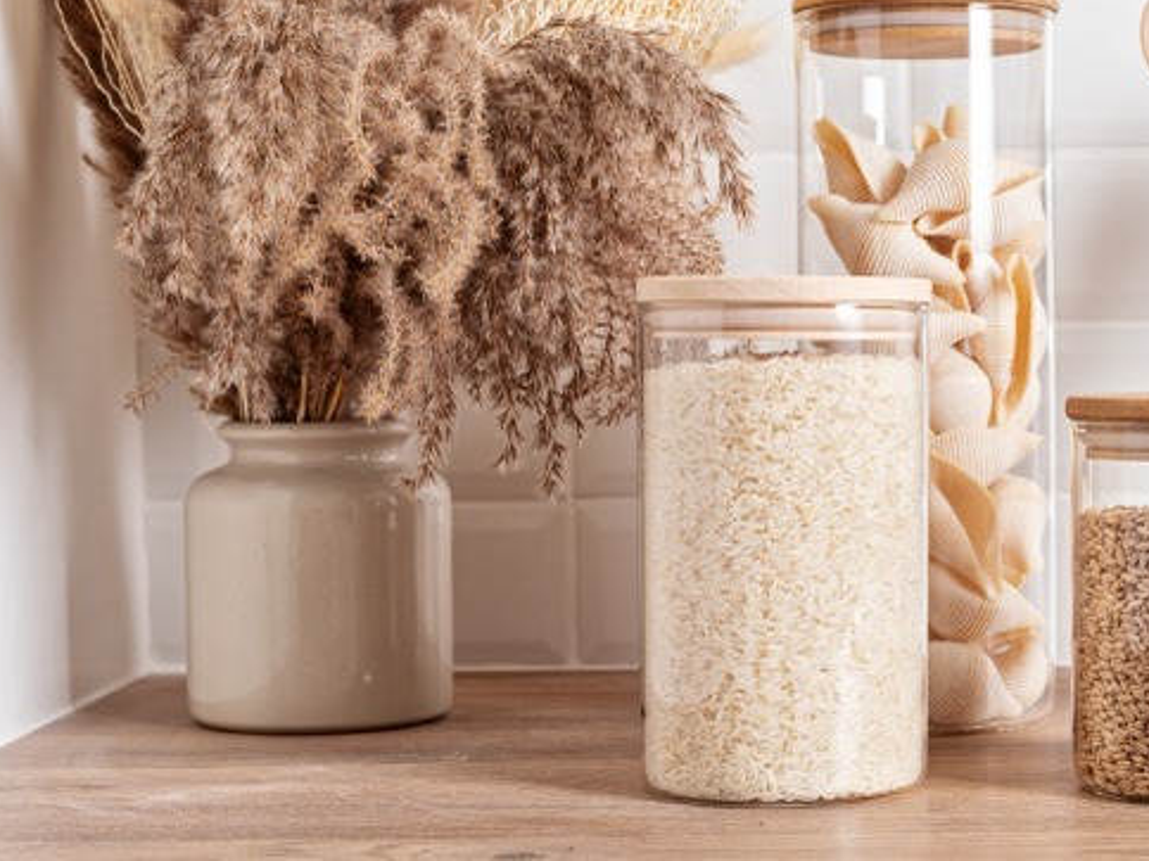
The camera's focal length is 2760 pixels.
width (the beige vase near 316,582) = 100 mm
the beige vase near 316,582 distance from the glass jar near 922,209 = 272 mm
